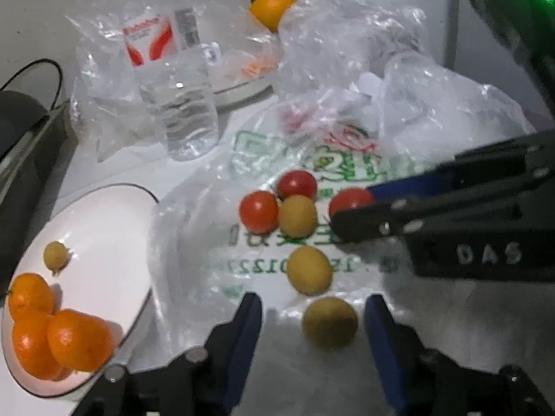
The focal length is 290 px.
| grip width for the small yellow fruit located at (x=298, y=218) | 2.4 centimetres |
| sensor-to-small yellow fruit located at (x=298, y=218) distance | 17.1 centimetres |
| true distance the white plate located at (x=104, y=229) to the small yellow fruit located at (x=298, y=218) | 16.7 centimetres |
